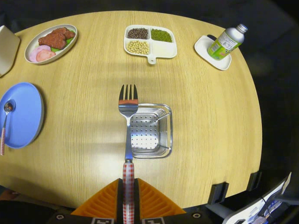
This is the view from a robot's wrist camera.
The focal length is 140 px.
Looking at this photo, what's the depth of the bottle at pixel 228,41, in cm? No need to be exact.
29 cm.
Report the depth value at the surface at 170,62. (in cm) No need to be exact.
36 cm.
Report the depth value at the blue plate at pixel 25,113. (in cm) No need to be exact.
27 cm.
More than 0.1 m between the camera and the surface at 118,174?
Yes.
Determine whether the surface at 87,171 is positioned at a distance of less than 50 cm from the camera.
Yes.
